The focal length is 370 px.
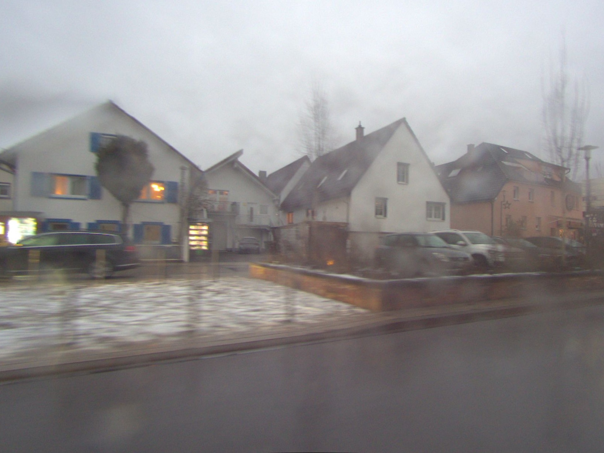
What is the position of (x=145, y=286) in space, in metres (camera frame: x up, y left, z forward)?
(-1.39, 3.77, 9.11)

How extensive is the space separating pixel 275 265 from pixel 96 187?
1358 centimetres

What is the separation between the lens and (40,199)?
1867 centimetres

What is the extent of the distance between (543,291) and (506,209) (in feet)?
94.1

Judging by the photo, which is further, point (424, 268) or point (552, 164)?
point (552, 164)

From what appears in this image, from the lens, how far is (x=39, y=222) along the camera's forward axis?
18.7 m

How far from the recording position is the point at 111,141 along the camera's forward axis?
17.5 m

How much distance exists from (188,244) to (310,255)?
11621 millimetres

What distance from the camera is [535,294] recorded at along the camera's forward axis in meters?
7.96

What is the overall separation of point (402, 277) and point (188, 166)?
56.1 ft

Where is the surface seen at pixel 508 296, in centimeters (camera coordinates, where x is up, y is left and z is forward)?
(-142, -437, 769)

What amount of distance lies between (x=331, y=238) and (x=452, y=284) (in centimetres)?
391

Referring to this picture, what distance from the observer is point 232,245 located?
35374 mm

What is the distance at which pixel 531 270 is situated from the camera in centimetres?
860

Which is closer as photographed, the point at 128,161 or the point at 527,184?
the point at 128,161

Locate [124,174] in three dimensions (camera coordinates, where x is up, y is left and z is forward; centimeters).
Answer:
(235, 831, 1781)

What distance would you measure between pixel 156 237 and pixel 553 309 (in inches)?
732

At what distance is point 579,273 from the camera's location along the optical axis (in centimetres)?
917

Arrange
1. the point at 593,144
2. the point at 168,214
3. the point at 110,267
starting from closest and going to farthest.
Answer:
the point at 110,267 → the point at 593,144 → the point at 168,214

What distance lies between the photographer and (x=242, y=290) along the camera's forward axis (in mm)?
8468

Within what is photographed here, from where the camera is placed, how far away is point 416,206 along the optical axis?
1025 inches

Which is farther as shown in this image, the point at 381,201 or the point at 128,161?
the point at 381,201

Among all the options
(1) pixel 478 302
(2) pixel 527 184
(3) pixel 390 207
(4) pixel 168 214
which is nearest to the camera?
(1) pixel 478 302
